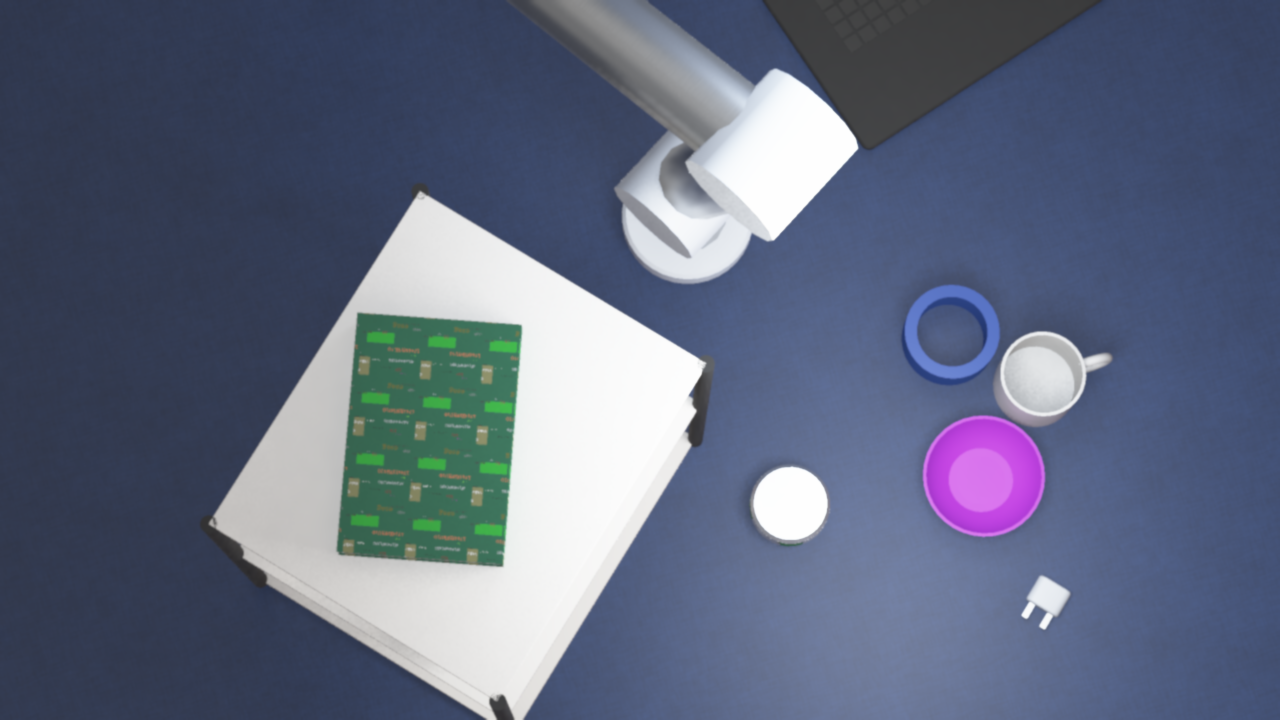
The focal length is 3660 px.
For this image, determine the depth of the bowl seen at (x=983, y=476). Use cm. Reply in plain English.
That's 394 centimetres.
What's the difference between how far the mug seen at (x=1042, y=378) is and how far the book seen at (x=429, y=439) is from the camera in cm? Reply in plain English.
Close to 55 centimetres.
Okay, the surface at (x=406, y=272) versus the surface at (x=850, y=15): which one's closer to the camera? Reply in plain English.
Looks like the surface at (x=406, y=272).
